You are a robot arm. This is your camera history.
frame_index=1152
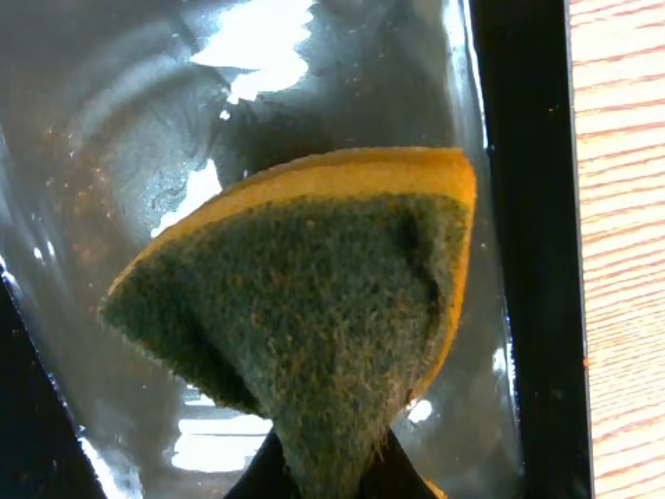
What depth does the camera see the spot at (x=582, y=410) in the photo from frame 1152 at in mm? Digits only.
153
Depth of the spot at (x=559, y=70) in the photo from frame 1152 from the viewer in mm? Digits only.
119
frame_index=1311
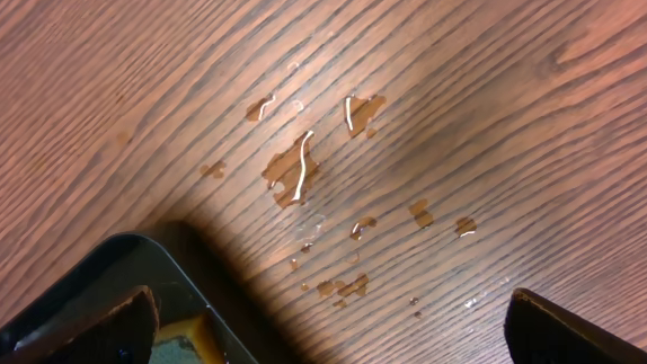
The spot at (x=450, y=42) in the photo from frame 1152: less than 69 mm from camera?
Nope
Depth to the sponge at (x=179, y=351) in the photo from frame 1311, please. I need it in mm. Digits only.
215
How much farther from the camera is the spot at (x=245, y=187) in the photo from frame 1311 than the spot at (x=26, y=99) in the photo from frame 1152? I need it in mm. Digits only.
86
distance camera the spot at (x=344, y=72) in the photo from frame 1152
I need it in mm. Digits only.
147
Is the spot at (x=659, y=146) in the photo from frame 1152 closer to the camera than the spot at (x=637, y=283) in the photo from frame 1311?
Yep
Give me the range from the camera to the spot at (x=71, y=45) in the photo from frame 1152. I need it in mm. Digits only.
134
